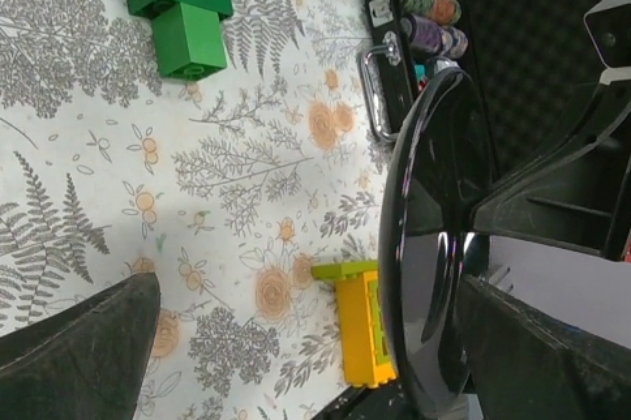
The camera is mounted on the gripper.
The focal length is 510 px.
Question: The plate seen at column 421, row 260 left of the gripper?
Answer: No

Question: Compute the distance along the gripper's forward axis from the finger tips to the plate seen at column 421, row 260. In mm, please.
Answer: 64

